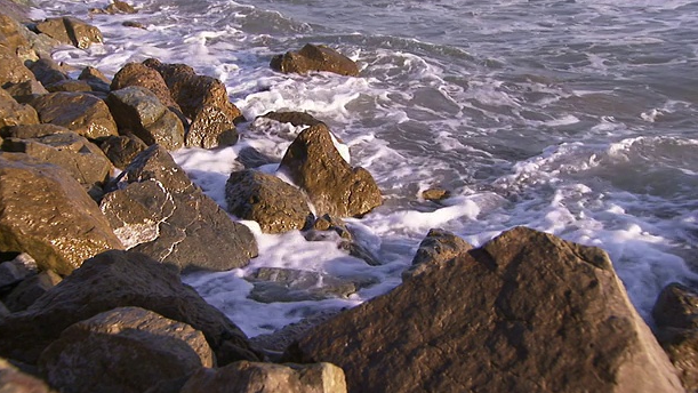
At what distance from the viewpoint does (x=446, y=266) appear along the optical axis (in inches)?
114

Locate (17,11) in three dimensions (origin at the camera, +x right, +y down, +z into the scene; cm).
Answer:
(-723, -402, 1390)

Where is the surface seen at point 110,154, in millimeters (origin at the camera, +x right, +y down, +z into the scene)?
(-2404, -420, 6408)

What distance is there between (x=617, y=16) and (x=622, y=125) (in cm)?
759

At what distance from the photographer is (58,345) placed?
2.62 meters

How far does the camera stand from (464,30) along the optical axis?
15208mm

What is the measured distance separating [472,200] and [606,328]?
4776 millimetres

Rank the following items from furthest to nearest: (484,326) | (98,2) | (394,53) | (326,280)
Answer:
(98,2) → (394,53) → (326,280) → (484,326)

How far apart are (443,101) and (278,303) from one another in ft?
22.1

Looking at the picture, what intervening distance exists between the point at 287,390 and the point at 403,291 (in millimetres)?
843

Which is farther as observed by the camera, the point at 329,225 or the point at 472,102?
the point at 472,102

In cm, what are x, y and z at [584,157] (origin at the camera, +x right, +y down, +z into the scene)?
(311, -52, 837)

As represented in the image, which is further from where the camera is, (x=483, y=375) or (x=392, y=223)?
(x=392, y=223)

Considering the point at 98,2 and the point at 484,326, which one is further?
the point at 98,2

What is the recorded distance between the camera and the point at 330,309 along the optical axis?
475cm

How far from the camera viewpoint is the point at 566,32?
47.8ft

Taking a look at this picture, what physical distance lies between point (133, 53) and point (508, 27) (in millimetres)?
8650

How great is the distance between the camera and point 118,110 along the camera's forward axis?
22.8 feet

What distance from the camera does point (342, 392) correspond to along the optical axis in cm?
246

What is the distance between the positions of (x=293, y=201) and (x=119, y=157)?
1847mm

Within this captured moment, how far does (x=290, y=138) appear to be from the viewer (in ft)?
27.2

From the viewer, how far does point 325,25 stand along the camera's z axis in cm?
1544

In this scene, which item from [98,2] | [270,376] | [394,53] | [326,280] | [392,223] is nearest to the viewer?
[270,376]
